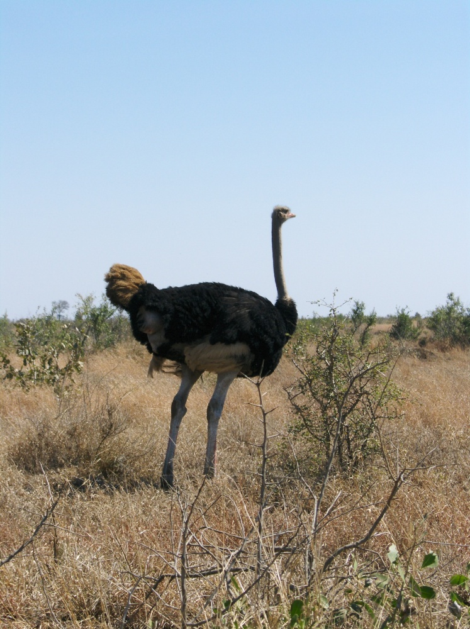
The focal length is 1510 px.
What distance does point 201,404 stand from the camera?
15.0 meters

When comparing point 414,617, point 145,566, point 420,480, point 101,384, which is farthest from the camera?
point 101,384

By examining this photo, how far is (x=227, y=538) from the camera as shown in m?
7.00

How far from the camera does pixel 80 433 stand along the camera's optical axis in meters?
10.9

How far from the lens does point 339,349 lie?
33.6ft

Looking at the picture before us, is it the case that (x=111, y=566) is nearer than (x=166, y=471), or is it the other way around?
(x=111, y=566)

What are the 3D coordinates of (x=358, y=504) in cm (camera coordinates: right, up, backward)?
(64, -97, -776)

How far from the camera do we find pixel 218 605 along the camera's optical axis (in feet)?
15.9

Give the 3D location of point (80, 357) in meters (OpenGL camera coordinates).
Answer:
(-1.56, -0.44, -15.27)

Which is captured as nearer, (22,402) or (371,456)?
(371,456)

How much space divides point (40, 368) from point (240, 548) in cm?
1073

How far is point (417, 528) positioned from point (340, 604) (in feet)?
5.91

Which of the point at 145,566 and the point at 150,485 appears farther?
the point at 150,485

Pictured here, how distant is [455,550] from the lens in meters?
6.67

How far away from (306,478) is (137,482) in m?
1.35

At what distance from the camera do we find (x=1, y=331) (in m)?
35.5

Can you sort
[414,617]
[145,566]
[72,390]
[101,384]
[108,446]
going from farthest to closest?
[101,384]
[72,390]
[108,446]
[145,566]
[414,617]

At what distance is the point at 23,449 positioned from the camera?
10820 mm

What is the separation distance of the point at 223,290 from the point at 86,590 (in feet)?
18.0

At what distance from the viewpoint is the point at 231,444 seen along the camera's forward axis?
1195 centimetres

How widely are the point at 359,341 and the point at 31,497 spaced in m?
12.3

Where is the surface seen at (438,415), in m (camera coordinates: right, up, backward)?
(1.72, -0.85, -12.73)

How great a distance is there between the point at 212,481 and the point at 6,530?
5.54ft
